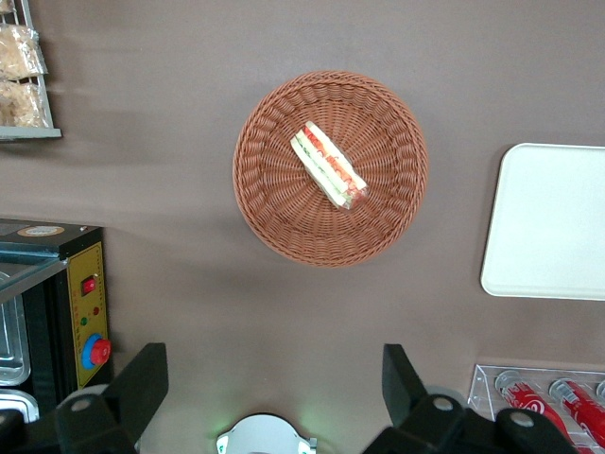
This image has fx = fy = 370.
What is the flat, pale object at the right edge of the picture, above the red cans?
A white rectangular tray
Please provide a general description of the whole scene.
A round wicker basket holding a wrapped sandwich rests on a plain greyish-brown surface, with an empty white tray to its right. A rack of packaged food and a black appliance with a yellow control panel are on the left, while red cans in a clear container are at the lower right. Dark gripper parts and a white rounded object are visible along the bottom edge.
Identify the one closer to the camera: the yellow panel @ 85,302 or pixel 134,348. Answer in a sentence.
The yellow panel @ 85,302 is in front.
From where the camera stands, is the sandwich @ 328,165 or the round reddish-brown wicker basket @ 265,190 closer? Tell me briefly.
Going with the sandwich.
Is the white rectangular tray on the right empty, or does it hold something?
It is empty.
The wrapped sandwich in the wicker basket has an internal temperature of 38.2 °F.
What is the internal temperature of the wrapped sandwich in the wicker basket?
The internal temperature of the wrapped sandwich is 38.2 °F.
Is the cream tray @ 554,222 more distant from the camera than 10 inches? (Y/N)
Y.
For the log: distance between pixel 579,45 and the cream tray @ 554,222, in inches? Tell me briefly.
About 10.8 inches, straight-line.
